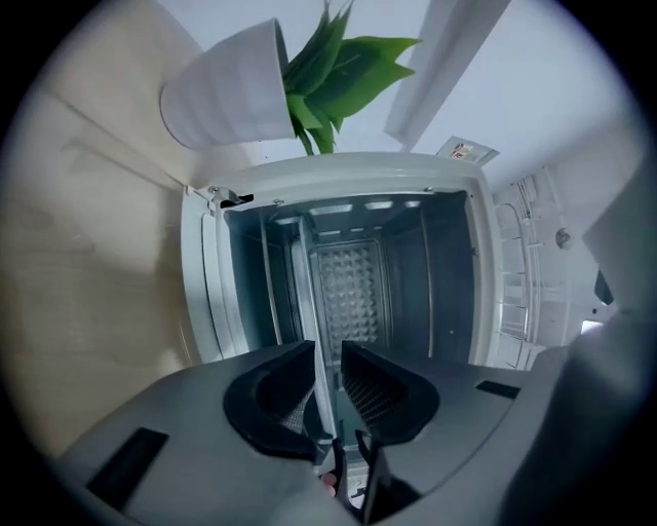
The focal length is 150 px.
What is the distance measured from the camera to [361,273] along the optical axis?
0.352m

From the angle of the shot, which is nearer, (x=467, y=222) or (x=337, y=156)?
(x=337, y=156)

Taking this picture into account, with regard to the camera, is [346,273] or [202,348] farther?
[346,273]

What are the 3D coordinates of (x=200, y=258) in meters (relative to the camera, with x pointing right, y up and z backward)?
(-0.083, 0.002, -0.082)

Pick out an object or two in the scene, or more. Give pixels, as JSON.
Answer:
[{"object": "potted plant", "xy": [329, 71]}]

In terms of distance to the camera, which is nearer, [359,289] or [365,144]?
[359,289]

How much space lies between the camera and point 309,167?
0.313 ft

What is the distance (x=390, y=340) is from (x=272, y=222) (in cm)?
35.1

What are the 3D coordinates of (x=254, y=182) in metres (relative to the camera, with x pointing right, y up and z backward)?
(-0.052, 0.055, -0.095)

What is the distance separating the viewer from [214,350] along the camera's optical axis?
0.079 m

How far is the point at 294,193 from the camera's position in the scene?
10.6cm

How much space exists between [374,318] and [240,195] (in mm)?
361

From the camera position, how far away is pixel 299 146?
83.7 cm

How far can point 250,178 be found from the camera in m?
0.094

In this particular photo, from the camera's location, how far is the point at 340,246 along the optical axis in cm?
34.4

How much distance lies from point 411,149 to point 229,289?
118.0cm

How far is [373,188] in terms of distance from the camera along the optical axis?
0.112 meters

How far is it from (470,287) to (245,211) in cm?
21.5
